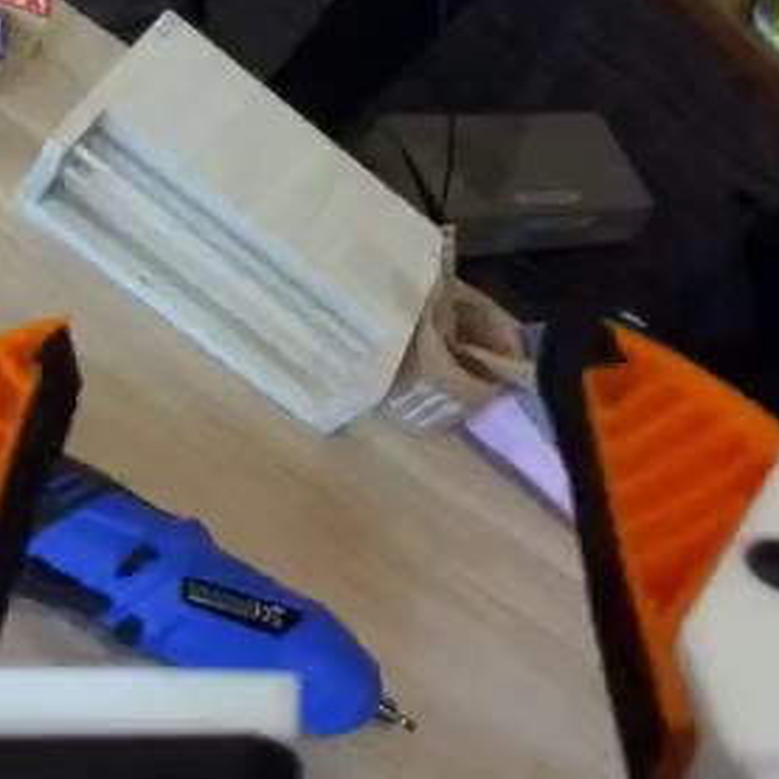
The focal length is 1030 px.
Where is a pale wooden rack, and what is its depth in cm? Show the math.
Location: (243, 251)
Edges: (83, 100), (405, 358)
Size in pixels = √((405 − 83)² + (358 − 100)²) = 413 px
Actual size ≈ 18.8 cm
Depth = focal length × actual size ÷ size in pixels = 1030 × 18.8 ÷ 413 = 46.9 cm
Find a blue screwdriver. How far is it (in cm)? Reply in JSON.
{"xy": [170, 591], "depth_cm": 37.3}
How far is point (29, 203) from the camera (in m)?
0.47
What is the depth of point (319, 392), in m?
0.49
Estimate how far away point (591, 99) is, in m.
2.55
